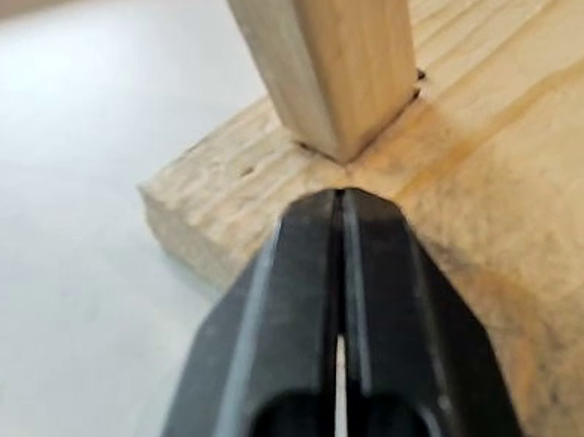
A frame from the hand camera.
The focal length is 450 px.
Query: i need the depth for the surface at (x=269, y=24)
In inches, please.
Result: 3.6 inches
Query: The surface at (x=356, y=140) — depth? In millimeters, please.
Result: 109 millimeters
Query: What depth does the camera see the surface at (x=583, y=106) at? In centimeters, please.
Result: 11.5 centimeters
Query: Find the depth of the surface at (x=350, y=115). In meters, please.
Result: 0.105 meters
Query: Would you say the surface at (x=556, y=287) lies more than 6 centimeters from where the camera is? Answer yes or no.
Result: yes
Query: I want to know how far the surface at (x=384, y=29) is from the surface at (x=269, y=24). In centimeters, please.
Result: 2.9 centimeters
